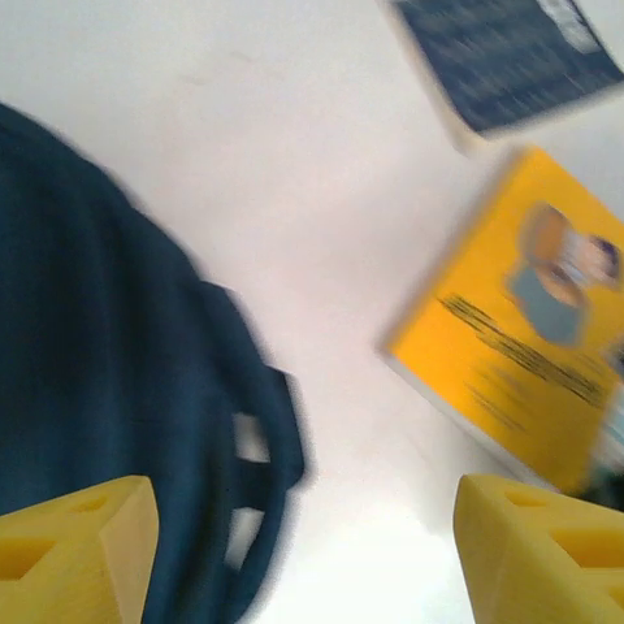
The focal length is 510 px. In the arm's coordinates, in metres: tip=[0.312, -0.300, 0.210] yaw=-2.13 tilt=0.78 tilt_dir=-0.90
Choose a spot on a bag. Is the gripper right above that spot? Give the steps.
Bag: pixel (60, 354)
Where the gripper would land: (197, 474)
Offset right in the image ≈ -0.062 m
Offset up in the image ≈ 0.050 m
Image right, in the arm's axes = (cos(yaw), sin(yaw)) = (cos(-2.13), sin(-2.13)) = (-0.531, -0.848)
Image up, in the arm's axes = (-sin(yaw), cos(yaw)) = (0.848, -0.531)
Move = offset right × image right + offset up × image up = -0.062 × (-0.531, -0.848) + 0.050 × (0.848, -0.531) = (0.075, 0.026) m
New position = tip + move = (0.312, -0.300) + (0.075, 0.026) = (0.387, -0.274) m
Distance to move = √(0.075² + 0.026²) = 0.079 m
Lined up (within 0.02 m)? 0.079 ≥ 0.02, so no
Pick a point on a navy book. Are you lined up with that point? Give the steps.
Navy book: pixel (511, 61)
Where the gripper would land: (197, 474)
Offset right in the image ≈ 0.230 m
Offset up in the image ≈ 0.303 m
Image right, in the arm's axes = (cos(yaw), sin(yaw)) = (cos(-2.13), sin(-2.13)) = (-0.531, -0.848)
Image up, in the arm's axes = (-sin(yaw), cos(yaw)) = (0.848, -0.531)
Move = offset right × image right + offset up × image up = 0.230 × (-0.531, -0.848) + 0.303 × (0.848, -0.531) = (0.135, -0.356) m
New position = tip + move = (0.312, -0.300) + (0.135, -0.356) = (0.447, -0.656) m
Distance to move = √(0.135² + (-0.356)²) = 0.381 m
Lined up (within 0.02 m)? 0.381 ≥ 0.02, so no
